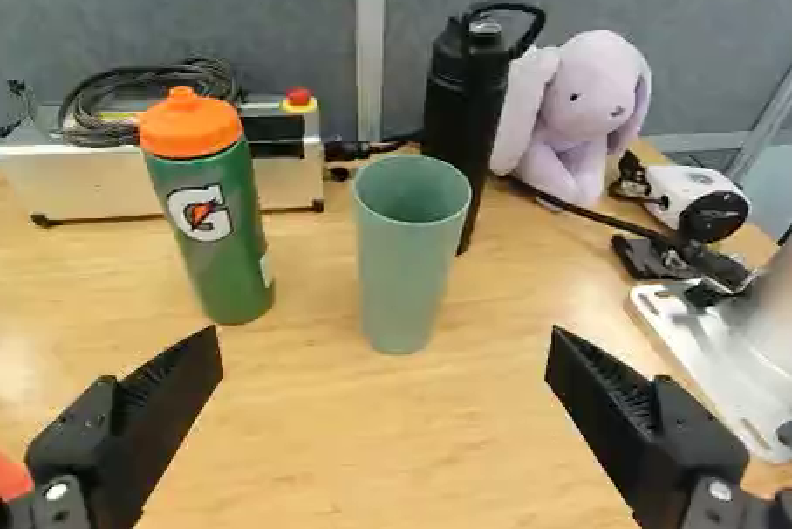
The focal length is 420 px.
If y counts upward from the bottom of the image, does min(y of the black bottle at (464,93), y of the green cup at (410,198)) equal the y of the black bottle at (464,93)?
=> No.
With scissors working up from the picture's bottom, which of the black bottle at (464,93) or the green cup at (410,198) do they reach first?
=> The green cup.
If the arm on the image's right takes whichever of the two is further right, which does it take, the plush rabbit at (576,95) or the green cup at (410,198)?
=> The plush rabbit.
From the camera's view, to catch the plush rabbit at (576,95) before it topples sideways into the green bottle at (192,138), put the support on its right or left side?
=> Left.
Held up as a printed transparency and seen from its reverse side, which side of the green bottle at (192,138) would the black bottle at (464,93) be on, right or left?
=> Left.
